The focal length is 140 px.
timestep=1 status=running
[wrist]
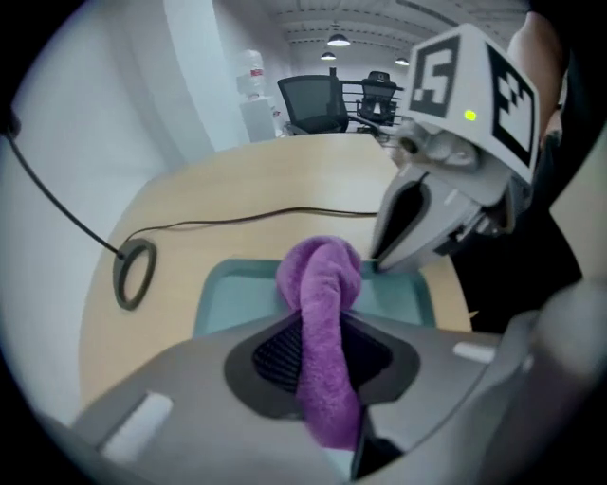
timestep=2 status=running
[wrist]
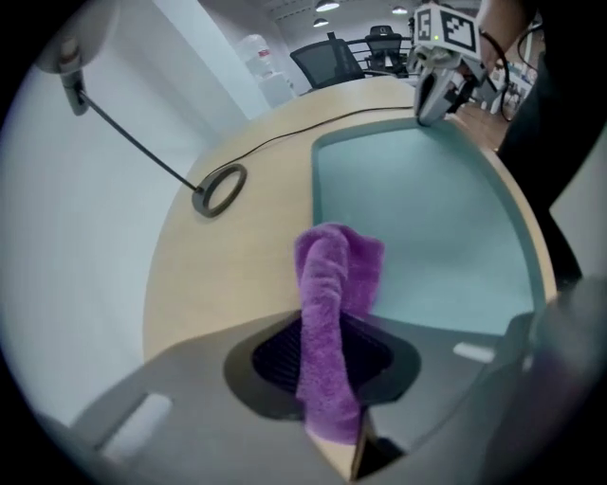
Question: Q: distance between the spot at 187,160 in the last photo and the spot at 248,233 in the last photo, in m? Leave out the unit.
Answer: 0.682

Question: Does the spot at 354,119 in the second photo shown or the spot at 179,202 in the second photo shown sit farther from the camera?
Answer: spot at 179,202 in the second photo shown

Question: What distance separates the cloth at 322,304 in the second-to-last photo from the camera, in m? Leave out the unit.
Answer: 0.101

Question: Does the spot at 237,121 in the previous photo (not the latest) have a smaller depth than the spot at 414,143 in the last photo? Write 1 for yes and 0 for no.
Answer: 0

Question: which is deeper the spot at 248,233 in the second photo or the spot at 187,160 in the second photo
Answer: spot at 187,160 in the second photo

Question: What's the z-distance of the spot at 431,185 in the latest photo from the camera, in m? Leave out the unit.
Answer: 0.128

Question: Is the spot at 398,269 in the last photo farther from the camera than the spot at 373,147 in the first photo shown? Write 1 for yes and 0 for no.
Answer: 0

